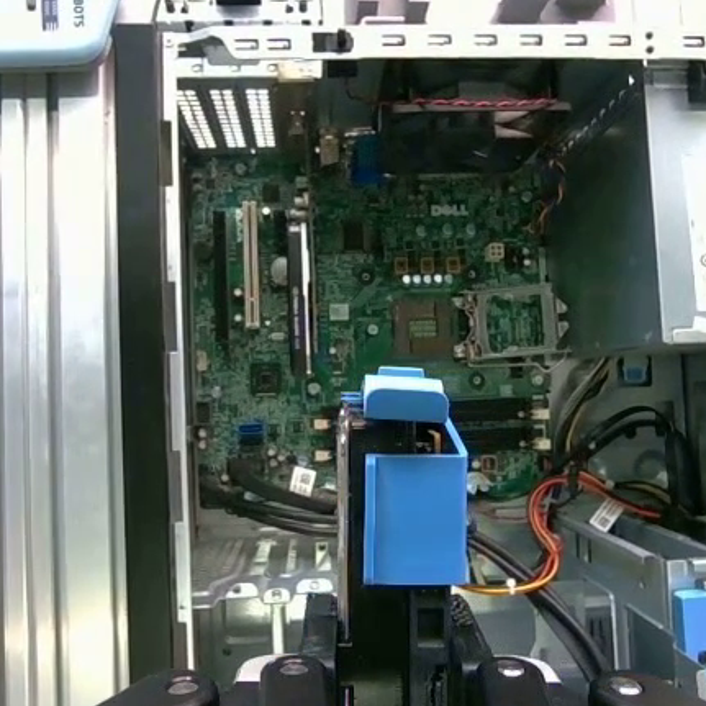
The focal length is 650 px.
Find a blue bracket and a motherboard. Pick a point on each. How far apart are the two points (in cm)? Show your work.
Blue bracket: at (413, 492), depth ≈ 12.3 cm
Motherboard: at (333, 276), depth ≈ 45.3 cm
Difference in the image plane ≈ 8.8 cm
Depth difference = 45.3 − 12.3 = 33.0 cm
Distance = √(difference in the image plane² + depth difference²) = √(8.8² + 33.0²) = 34.2 cm
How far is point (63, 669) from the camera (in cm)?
44.1
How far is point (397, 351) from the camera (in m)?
0.450
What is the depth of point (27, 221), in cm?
45.8
